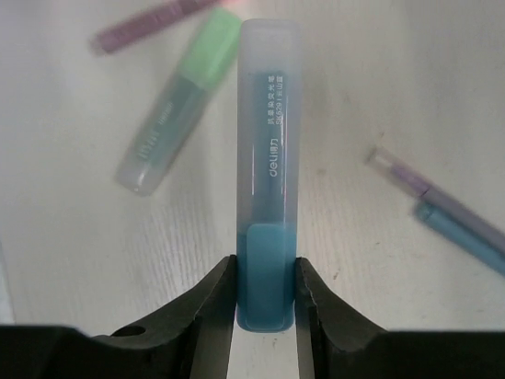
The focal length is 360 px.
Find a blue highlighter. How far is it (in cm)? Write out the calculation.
Position in the image: (268, 138)
Edges: (267, 332), (269, 19)
Span in the image = √((269 - 267)² + (332 - 19)²) = 313 px
Real span ≈ 11.2 cm
Depth = focal length · real span / span in the image = 360 · 11.2 / 313 = 12.9 cm
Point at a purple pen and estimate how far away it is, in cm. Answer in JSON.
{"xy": [447, 207], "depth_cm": 22.4}
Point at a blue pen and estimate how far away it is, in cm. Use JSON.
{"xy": [484, 253], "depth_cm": 22.5}
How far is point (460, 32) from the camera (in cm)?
22.9
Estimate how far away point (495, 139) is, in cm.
23.2
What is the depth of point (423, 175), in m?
0.230
